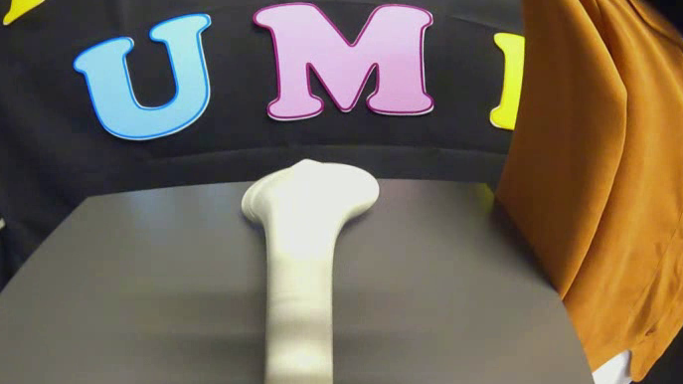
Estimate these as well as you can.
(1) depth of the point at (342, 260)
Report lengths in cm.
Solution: 25.5 centimeters.
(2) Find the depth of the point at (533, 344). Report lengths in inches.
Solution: 6.9 inches.
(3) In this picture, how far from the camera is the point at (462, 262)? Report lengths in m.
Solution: 0.257 meters.
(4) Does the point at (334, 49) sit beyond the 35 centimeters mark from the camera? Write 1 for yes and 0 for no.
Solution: 1
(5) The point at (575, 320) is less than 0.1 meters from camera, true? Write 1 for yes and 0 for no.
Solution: 0
